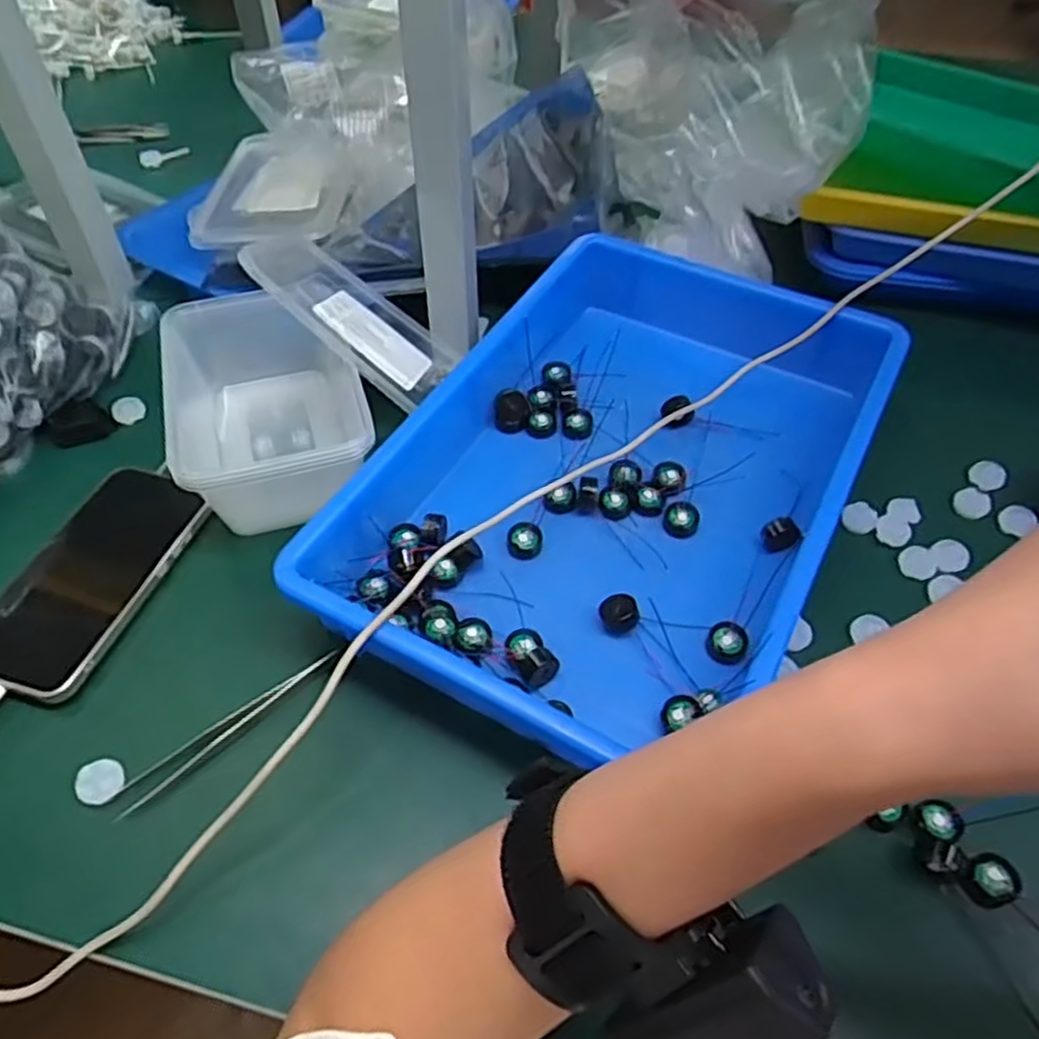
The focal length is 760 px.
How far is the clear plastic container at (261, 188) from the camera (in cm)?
68.1
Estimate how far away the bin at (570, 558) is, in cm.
46.4
